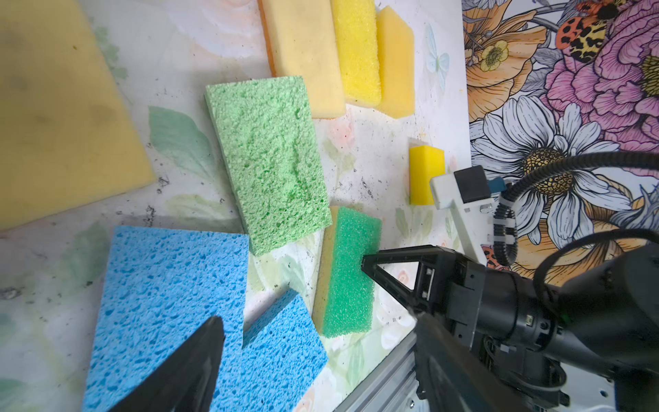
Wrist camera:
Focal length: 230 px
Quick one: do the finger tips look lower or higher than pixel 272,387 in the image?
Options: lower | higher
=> higher
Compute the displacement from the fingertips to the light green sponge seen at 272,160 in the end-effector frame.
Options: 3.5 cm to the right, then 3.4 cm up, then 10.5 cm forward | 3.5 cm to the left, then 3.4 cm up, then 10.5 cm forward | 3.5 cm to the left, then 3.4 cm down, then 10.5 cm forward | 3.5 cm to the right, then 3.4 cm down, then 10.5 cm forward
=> 3.5 cm to the left, then 3.4 cm up, then 10.5 cm forward
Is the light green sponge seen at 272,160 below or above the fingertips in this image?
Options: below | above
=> above
